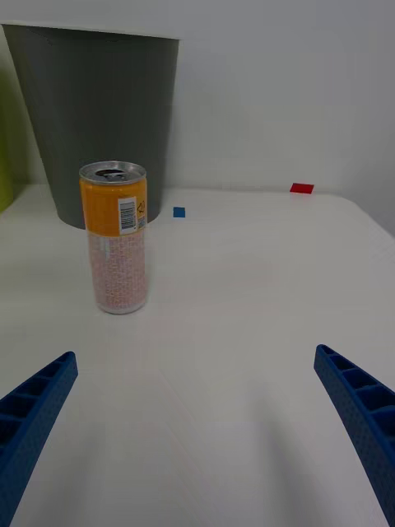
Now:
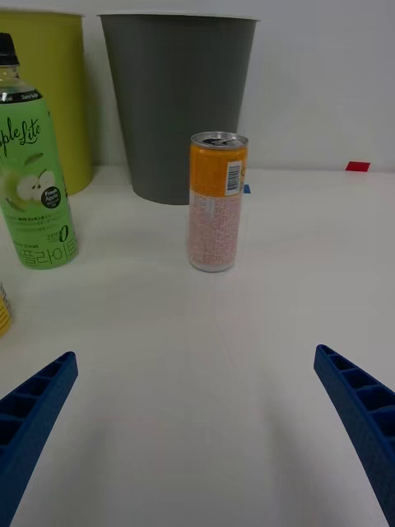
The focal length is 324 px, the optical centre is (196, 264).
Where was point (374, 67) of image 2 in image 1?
[312, 91]
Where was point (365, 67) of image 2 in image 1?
[303, 91]
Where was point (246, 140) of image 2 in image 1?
[145, 171]
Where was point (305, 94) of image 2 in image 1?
[244, 114]
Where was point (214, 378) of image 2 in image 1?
[86, 456]
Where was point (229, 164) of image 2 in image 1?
[120, 201]
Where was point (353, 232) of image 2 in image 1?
[284, 263]
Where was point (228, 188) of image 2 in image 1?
[122, 226]
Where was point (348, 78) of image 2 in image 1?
[287, 100]
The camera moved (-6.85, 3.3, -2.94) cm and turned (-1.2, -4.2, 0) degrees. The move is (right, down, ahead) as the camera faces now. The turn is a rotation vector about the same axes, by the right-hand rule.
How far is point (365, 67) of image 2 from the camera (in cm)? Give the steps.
Same point in image 1: (303, 91)
Lens distortion: small
With the camera's turn undone = (303, 91) rotated by (1.2, 4.2, 0) degrees = (331, 77)
Shift in x = 331 - 365 = -34 px
Pixels from centre = 331 - 196 = 135 px
Depth = (focal length × move right - pixels from centre × move ahead) / shift = (324 × (-6.85) - 135 × (-2.94)) / (-34) = (-2219.4 - (-396.9)) / (-34) = -1822.5 / (-34) = 53.6 cm
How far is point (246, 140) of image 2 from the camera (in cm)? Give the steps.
Same point in image 1: (145, 171)
Lens distortion: small
With the camera's turn undone = (145, 171) rotated by (1.2, 4.2, 0) degrees = (169, 164)
Shift in x = 169 - 246 = -77 px
Pixels from centre = 169 - 196 = -27 px
Depth = (focal length × move right - pixels from centre × move ahead) / shift = (324 × (-6.85) - (-27) × (-2.94)) / (-77) = (-2219.4 - 79.38) / (-77) = -2298.78 / (-77) = 29.9 cm
